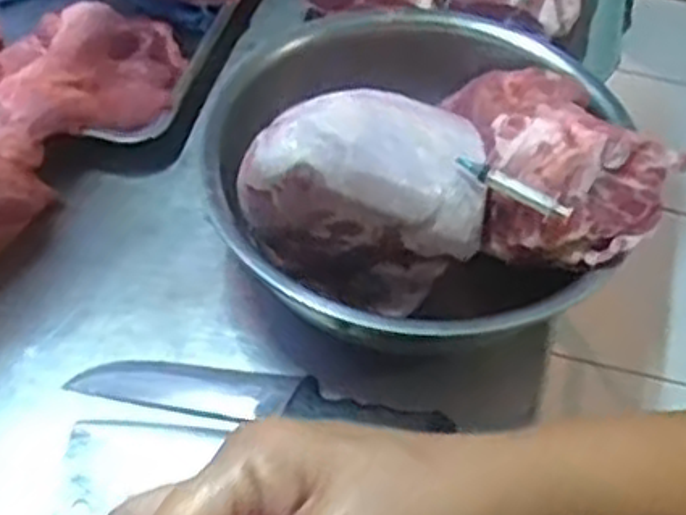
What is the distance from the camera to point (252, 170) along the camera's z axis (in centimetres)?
72.2

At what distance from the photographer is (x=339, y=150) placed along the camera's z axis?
2.329ft

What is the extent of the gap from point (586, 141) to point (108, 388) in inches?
16.94

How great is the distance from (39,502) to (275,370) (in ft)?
0.717

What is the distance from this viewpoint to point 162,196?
95.9 centimetres

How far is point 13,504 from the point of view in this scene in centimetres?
74.8

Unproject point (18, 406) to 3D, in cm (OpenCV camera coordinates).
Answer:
(-26.4, 12.2, 80.2)

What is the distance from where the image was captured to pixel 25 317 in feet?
2.797

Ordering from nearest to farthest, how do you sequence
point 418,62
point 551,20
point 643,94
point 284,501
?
point 284,501 → point 418,62 → point 551,20 → point 643,94

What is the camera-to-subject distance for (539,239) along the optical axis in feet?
2.446

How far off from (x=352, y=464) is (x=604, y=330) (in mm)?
1418

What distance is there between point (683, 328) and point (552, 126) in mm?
1012

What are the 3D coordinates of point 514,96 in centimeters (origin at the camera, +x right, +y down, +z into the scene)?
(14.8, -13.9, 85.4)

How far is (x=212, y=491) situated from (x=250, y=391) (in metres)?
0.516

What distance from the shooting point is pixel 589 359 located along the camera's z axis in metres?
1.650

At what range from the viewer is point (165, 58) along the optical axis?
1040mm

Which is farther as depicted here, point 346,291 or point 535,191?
point 346,291

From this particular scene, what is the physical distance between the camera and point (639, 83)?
2.071 metres

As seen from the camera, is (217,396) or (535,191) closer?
(535,191)

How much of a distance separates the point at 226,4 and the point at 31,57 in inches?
8.29

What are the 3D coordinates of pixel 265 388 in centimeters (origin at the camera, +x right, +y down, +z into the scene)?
(-6.4, 10.8, 80.6)

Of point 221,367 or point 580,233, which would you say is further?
point 221,367

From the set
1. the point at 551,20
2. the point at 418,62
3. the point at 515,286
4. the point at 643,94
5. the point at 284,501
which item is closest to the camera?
the point at 284,501
